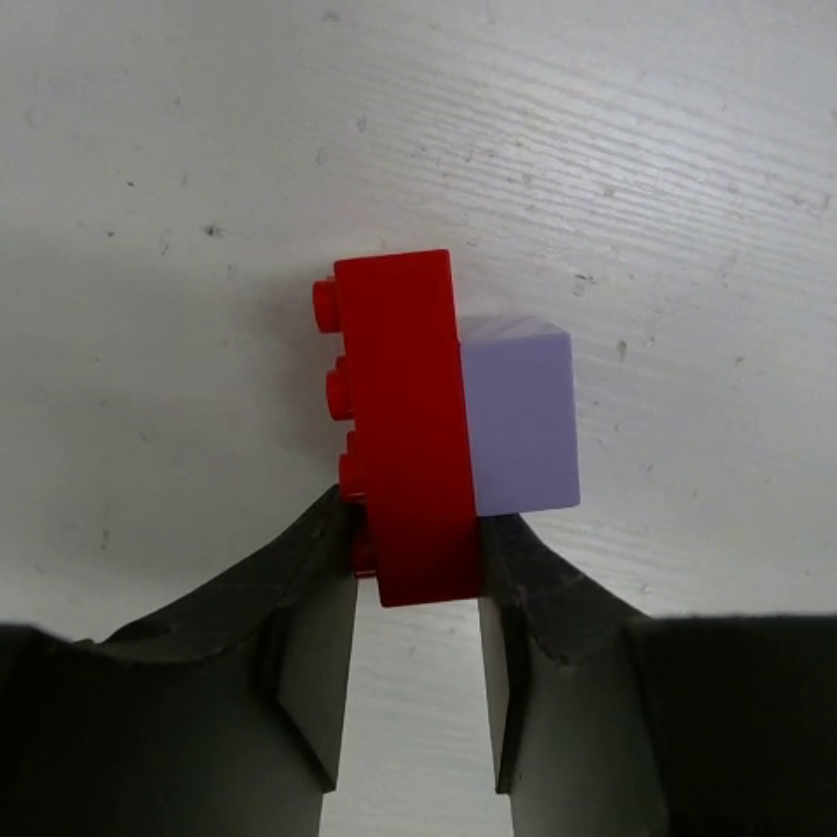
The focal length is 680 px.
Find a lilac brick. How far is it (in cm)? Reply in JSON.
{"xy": [517, 358], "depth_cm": 11.8}
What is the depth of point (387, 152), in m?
0.142
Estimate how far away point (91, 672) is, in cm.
4.1
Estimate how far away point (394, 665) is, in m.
0.169
